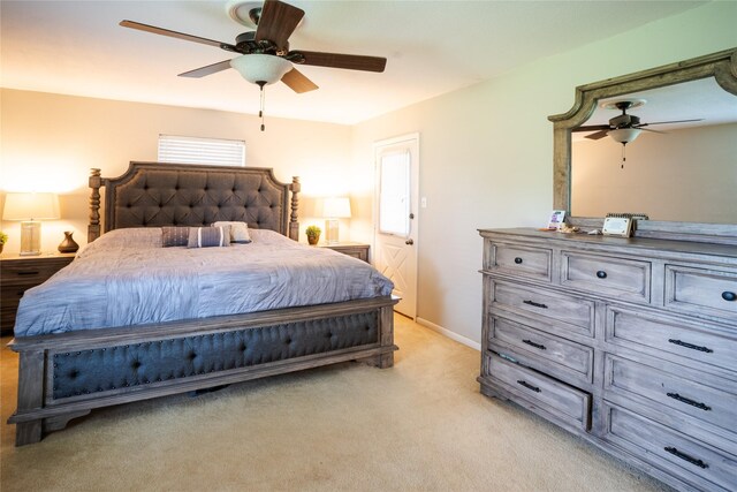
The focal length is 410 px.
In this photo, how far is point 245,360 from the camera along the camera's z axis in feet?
8.79

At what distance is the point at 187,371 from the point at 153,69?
252 cm

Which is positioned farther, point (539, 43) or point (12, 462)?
point (539, 43)

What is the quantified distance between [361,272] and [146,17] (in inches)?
83.4

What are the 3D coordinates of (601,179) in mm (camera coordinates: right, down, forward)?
(1510, -432, 2678)

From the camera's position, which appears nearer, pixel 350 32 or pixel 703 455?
pixel 703 455

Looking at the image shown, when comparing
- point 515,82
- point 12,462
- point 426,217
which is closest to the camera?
point 12,462

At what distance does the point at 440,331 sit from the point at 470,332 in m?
0.44

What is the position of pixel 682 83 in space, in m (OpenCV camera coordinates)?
(1.74, -0.90, 2.29)

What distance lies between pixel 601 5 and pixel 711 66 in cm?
64

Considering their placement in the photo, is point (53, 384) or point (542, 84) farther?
point (542, 84)

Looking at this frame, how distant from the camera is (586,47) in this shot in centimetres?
277

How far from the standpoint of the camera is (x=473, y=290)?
371cm

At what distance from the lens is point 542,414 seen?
7.72ft

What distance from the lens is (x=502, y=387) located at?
2.60 metres

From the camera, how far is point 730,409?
1.64 meters

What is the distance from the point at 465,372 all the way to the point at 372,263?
2.44m

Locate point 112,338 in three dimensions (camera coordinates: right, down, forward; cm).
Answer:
(-142, 51, 229)

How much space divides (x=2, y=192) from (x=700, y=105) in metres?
5.70

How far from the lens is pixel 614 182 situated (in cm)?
260

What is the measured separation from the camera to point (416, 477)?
1.93 m

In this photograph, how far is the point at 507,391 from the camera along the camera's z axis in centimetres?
257

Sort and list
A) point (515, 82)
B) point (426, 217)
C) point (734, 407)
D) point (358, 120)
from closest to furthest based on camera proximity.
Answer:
point (734, 407), point (515, 82), point (426, 217), point (358, 120)
